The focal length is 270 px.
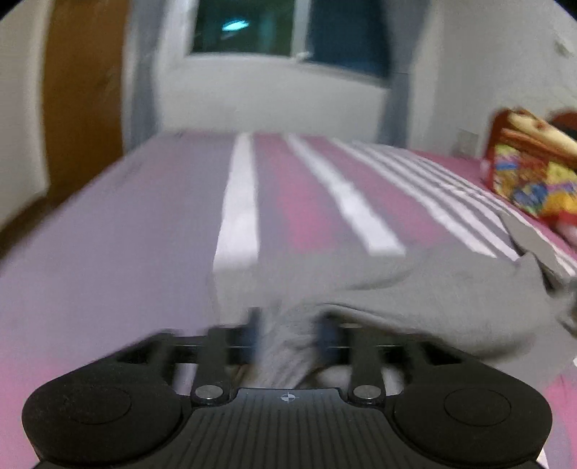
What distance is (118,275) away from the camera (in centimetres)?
26.4

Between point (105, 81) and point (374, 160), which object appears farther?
point (105, 81)

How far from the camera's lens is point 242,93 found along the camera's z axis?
163.7 centimetres

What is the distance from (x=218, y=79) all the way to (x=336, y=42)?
92.3cm

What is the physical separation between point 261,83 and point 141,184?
152.7 centimetres

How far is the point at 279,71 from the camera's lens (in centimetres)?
161.0

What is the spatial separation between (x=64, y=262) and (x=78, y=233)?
0.250 ft

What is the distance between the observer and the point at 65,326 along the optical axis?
0.620ft

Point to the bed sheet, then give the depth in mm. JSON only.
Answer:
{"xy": [119, 231], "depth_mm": 340}

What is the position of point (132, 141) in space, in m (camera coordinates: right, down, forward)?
(-1.085, -0.739, 1.504)

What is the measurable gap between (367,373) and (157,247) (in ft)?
1.047

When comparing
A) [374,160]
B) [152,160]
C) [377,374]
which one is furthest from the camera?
[374,160]

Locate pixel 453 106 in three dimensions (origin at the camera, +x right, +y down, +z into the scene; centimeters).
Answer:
(130.9, -115.2, 166.0)

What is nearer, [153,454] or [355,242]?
[153,454]

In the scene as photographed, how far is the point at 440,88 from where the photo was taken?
175.0cm

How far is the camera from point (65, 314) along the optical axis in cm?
20.0

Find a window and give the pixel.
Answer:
(252, 28)

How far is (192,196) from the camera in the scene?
1.486 ft

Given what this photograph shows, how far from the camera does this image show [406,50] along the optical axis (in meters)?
1.534
